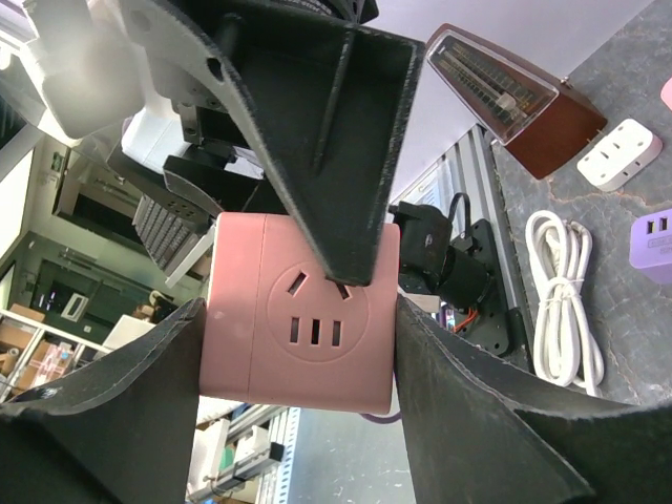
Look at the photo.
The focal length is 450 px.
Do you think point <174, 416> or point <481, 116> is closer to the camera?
point <174, 416>

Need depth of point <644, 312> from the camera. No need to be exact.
39 centimeters

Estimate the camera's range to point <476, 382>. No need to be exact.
8 centimeters

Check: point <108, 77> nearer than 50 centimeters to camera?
yes

